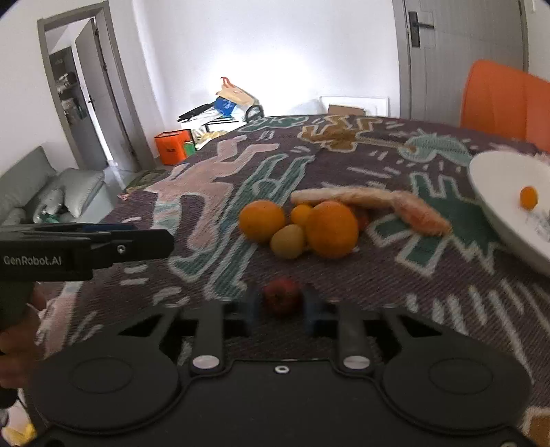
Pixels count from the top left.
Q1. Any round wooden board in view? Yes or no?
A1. No.

